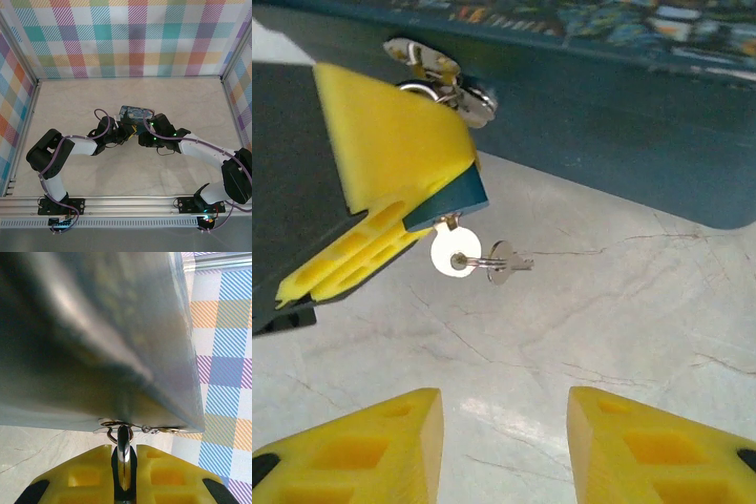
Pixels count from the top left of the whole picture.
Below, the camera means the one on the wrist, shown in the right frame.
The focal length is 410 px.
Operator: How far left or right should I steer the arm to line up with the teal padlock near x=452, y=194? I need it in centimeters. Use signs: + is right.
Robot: -1.4
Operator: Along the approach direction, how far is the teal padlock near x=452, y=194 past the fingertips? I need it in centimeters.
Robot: 3.7
